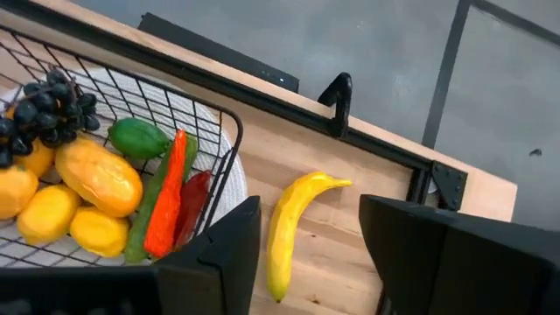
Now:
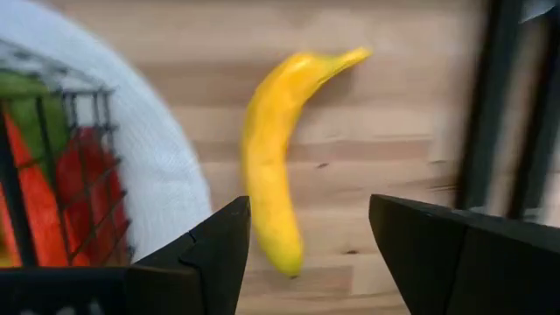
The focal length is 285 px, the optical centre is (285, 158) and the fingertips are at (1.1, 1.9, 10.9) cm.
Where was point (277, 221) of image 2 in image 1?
[282, 254]
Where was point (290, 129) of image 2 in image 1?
[304, 207]
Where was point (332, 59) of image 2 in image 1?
[334, 180]
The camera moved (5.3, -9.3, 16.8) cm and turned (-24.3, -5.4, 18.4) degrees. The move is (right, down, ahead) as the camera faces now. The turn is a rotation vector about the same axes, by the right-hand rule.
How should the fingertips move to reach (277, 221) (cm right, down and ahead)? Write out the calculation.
Same point in image 1: (282, 254)
Lens distortion: small
Without the rotation = (282, 254) rotated by (24.3, 5.4, -18.4) degrees = (319, 124)
Shift in y = 124 - 221 = -97 px
Pixels from centre = 124 - 158 = -34 px
Depth = (focal length * move down - pixels from centre * move ahead) / shift = (285 * (-9.3) - (-34) * 16.8) / (-97) = (-2650.5 - (-571.2)) / (-97) = -2079.3 / (-97) = 21.4 cm
Right of the camera = (x - centre x) * depth / focal length = (277 - 285) * 21.4 / 285 = -0.6 cm
Down from the camera = (y - centre y) * depth / focal length = (221 - 158) * 21.4 / 285 = 4.7 cm
Offset = (right, down, depth) - fingertips = (-0.6, 4.7, 21.4) - (1.1, 1.9, 10.9) = (-1.7, 2.8, 10.5) cm
Between the fingers? no
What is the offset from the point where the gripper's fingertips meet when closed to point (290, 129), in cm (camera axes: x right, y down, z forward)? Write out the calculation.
Same point in image 1: (304, 207)
Lens distortion: small
Without the rotation = (304, 207) rotated by (24.3, 5.4, -18.4) degrees = (327, 72)
Shift in y = 72 - 129 = -57 px
Pixels from centre = 72 - 158 = -86 px
Depth = (focal length * move down - pixels from centre * move ahead) / shift = (285 * (-9.3) - (-86) * 16.8) / (-57) = (-2650.5 - (-1444.8)) / (-57) = -1205.7 / (-57) = 21.2 cm
Right of the camera = (x - centre x) * depth / focal length = (290 - 285) * 21.2 / 285 = 0.4 cm
Down from the camera = (y - centre y) * depth / focal length = (129 - 158) * 21.2 / 285 = -2.2 cm
Offset = (right, down, depth) - fingertips = (0.4, -2.2, 21.2) - (1.1, 1.9, 10.9) = (-0.7, -4.1, 10.3) cm
Between the fingers? no
